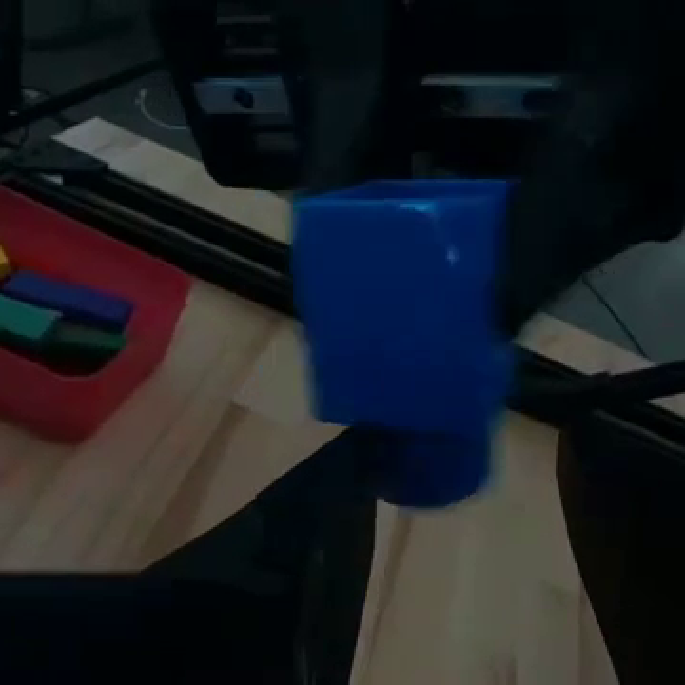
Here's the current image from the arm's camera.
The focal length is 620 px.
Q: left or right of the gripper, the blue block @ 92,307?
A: left
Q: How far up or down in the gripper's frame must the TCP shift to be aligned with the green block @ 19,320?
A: down by 2.3in
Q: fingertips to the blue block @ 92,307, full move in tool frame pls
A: left by 9.1in, then down by 2.4in, then forward by 11.9in
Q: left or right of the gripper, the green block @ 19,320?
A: left
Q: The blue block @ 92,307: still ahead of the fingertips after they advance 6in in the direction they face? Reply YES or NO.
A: YES
